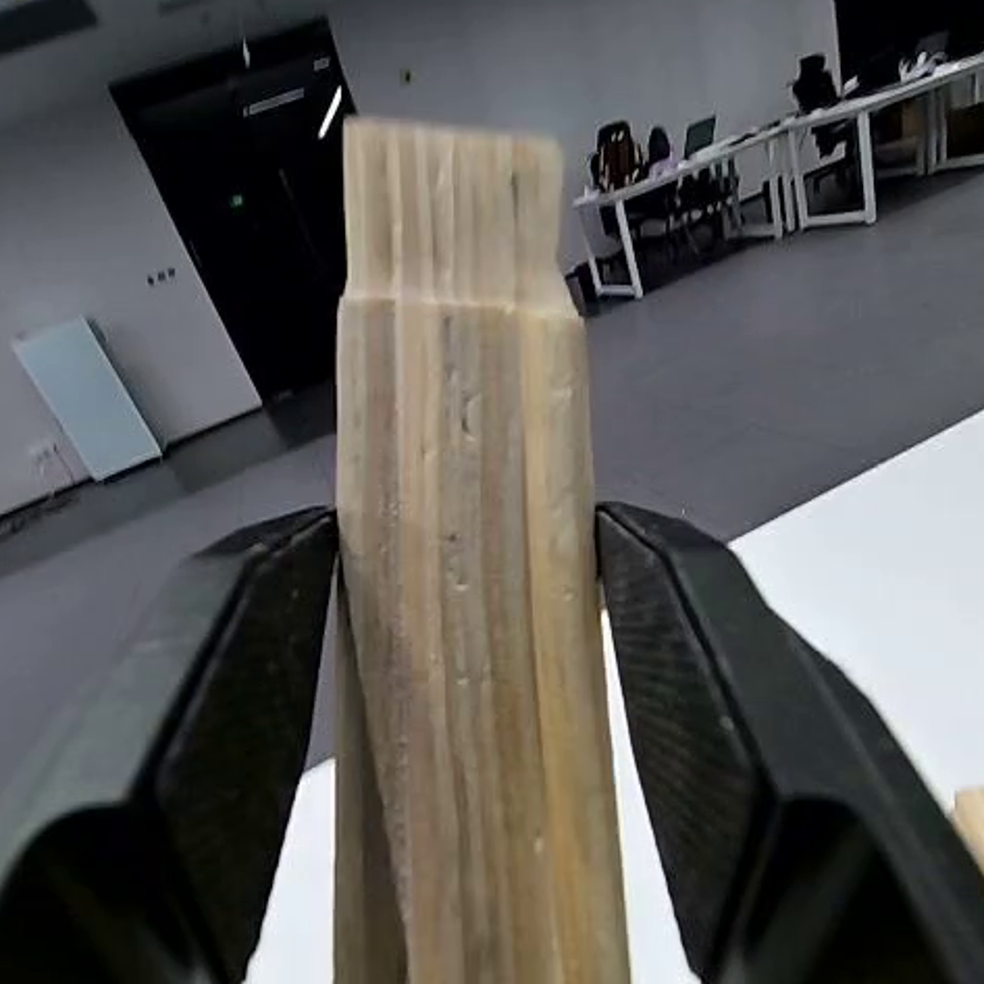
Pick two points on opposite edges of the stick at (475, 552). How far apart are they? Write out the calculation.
True span ≈ 3.7 cm
Edges: (344, 562), (591, 544)
Span in pixels = √((591 − 344)² + (562 − 544)²) = 248 px
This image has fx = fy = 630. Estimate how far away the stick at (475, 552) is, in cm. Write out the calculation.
Distance from the camera = focal length × true span ÷ span in pixels = 630 × 3.7 ÷ 248 = 9.4 cm
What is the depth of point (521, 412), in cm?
9.8
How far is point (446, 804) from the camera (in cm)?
8.9
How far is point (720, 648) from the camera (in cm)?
6.1
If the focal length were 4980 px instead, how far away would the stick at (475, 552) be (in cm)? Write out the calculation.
Distance from the camera = focal length × true span ÷ span in pixels = 4980 × 3.7 ÷ 248 = 74.3 cm
